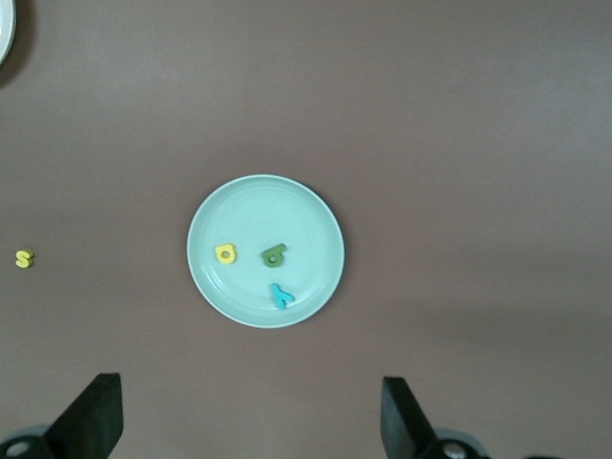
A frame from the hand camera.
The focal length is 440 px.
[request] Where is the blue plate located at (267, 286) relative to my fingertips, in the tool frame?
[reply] 0.8 cm to the left, 6.8 cm down, 41.5 cm forward
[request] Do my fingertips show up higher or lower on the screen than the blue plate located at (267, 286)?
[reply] lower
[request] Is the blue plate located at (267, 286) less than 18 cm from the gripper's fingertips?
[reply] no
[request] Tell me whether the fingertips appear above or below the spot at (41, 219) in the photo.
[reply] below
